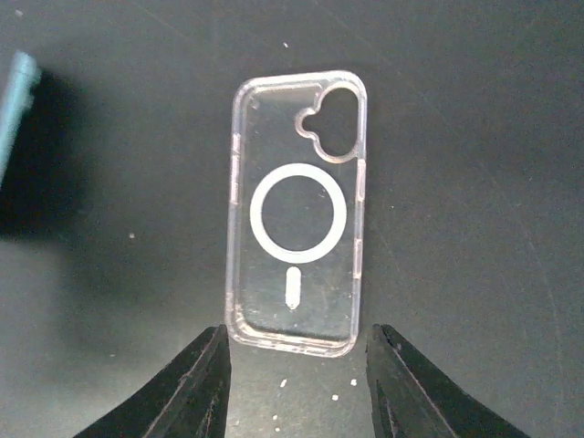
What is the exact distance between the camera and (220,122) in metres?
0.22

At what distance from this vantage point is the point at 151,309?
0.763 ft

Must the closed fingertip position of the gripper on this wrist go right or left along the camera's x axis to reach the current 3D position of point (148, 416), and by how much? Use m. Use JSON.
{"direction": "left", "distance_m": 0.024}

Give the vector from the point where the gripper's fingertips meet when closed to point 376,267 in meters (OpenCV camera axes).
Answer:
(0.044, -0.008, 0.094)

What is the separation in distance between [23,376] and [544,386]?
33.8cm

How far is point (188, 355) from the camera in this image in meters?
0.07

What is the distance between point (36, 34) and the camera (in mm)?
271

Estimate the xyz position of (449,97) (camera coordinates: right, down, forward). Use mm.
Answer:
(82, -63, 181)

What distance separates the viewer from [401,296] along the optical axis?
0.19 m

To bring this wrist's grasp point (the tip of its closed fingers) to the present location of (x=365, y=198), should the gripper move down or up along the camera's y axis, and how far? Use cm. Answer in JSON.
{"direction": "up", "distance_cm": 4.5}

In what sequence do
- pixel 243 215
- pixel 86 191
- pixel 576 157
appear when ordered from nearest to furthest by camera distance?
pixel 576 157
pixel 243 215
pixel 86 191

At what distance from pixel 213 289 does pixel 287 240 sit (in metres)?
0.06

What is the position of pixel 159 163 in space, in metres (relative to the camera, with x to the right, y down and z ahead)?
(-0.085, -0.037, 0.233)

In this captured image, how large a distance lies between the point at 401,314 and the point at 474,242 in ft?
0.17

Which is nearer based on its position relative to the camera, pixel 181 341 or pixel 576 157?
pixel 576 157

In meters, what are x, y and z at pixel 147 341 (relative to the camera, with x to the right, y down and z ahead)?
(-0.092, 0.080, 0.233)

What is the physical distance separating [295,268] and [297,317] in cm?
2.7

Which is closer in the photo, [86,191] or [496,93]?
[496,93]

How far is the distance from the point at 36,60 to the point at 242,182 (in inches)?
7.87

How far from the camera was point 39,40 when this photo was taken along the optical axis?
0.27m

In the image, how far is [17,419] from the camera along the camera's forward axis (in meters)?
0.27

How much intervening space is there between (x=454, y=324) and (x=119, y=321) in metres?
0.21

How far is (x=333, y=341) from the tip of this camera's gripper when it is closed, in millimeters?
108

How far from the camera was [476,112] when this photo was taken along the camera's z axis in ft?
0.58

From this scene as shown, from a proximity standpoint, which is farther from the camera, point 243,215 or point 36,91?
point 36,91

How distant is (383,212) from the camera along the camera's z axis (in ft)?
0.62

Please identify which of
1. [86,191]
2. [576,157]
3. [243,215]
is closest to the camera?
[576,157]
